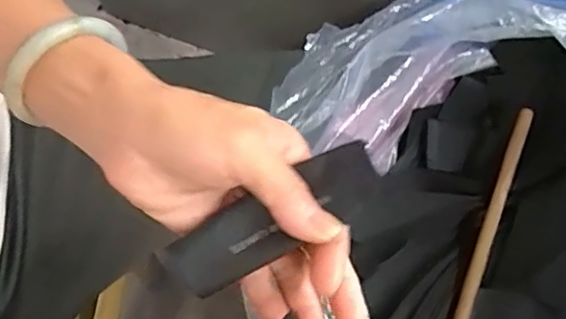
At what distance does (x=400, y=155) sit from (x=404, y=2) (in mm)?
136

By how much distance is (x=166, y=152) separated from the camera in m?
0.28

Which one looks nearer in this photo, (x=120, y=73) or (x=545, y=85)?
(x=120, y=73)

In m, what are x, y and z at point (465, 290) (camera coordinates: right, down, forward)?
(0.149, 0.107, 0.501)

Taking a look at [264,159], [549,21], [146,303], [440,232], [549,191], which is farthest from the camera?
[146,303]

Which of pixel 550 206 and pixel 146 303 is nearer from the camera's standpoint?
pixel 550 206

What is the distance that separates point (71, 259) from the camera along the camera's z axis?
479mm

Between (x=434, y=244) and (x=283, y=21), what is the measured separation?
519mm

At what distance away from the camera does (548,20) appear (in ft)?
1.53

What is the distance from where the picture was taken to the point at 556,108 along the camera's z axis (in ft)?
1.85

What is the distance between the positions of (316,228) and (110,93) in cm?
11.6

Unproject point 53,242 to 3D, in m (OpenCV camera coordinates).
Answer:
(-0.181, 0.066, 0.479)

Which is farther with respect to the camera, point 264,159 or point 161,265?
point 161,265

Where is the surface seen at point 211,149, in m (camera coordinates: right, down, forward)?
(-0.031, -0.004, 0.269)

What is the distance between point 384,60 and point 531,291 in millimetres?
229

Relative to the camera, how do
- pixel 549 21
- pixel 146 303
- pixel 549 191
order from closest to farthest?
pixel 549 21
pixel 549 191
pixel 146 303

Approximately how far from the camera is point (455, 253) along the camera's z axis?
507 millimetres

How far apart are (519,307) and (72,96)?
395 mm

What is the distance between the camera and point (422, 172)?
563mm

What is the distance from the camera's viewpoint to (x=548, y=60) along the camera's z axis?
55.3 centimetres

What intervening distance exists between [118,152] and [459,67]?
387mm

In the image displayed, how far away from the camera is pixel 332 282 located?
279mm

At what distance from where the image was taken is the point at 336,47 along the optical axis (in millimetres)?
526
